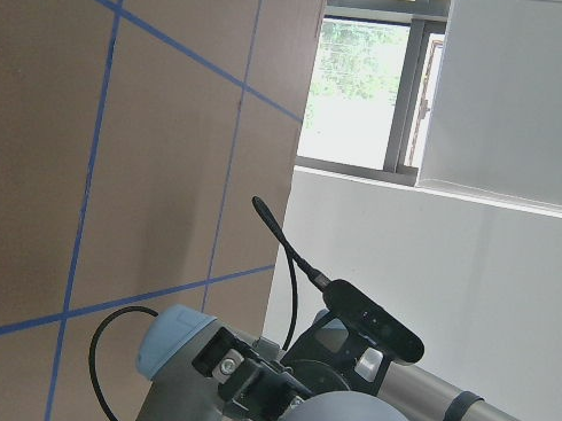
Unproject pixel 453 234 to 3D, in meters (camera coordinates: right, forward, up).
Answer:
(0.774, 2.345, -0.108)

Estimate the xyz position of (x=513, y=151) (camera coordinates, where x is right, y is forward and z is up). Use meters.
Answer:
(1.042, 2.337, 0.263)

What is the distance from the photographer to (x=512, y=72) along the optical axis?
233.1cm

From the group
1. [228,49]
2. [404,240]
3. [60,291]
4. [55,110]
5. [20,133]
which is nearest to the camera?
[20,133]

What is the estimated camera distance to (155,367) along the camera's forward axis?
1.527 feet

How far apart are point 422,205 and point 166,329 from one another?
2.064 metres

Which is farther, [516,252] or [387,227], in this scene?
[387,227]

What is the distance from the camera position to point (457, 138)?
95.44 inches

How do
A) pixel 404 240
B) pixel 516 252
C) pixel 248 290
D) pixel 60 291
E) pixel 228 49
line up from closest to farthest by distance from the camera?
pixel 60 291 < pixel 228 49 < pixel 248 290 < pixel 516 252 < pixel 404 240

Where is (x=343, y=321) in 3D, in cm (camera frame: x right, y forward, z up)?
(4.9, 41.2, -8.7)

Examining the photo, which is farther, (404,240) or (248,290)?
(404,240)

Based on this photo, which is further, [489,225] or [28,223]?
[489,225]

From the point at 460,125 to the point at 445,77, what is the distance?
0.235 meters

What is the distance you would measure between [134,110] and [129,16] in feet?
0.407

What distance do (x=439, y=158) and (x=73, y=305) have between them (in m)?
2.039

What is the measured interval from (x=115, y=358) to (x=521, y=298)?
1.911 metres

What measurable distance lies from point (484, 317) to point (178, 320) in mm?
2096

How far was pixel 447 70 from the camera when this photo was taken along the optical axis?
7.975ft

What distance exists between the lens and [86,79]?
666mm

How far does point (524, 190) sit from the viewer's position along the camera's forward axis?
7.614 feet

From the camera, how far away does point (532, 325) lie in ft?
7.278

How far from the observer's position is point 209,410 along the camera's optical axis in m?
0.460

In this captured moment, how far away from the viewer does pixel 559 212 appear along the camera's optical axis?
225.7cm
